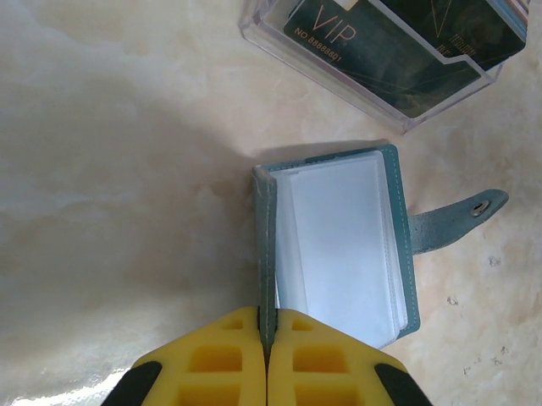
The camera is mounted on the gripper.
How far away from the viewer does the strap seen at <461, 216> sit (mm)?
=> 163
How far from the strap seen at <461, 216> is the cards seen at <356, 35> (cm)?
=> 10.0
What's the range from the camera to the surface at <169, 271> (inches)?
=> 5.1
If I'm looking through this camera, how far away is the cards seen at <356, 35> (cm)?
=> 13.4
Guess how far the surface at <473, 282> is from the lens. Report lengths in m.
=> 0.224
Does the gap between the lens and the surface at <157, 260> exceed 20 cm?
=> no
